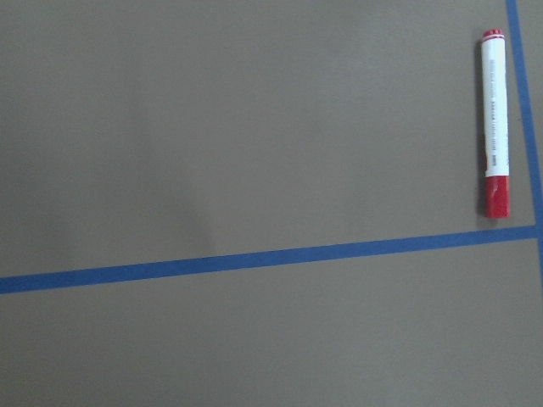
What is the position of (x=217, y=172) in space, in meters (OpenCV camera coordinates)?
(-0.034, -0.021, 0.251)

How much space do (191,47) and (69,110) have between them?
8.5 centimetres

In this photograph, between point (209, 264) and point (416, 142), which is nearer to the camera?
point (209, 264)

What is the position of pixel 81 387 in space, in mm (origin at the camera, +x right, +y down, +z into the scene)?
(-112, 108, 231)

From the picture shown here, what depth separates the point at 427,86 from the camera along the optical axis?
278mm

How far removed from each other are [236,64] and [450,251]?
193mm

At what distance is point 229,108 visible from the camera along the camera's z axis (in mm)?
254

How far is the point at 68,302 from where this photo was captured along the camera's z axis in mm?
233

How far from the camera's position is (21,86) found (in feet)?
0.775

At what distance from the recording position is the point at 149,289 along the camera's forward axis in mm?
240

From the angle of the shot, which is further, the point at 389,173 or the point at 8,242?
the point at 389,173

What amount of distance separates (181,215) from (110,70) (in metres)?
0.100

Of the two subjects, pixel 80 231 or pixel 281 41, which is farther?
pixel 281 41

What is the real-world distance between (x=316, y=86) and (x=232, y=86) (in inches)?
2.19

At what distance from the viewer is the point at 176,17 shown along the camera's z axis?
0.253 metres

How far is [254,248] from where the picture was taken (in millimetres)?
252

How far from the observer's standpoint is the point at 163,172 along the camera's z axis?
24.6 centimetres

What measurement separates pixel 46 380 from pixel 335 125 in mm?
237

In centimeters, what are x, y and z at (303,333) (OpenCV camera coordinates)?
(2.0, 8.3, 25.3)

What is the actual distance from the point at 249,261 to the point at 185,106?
0.107m

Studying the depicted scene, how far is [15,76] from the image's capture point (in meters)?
0.236
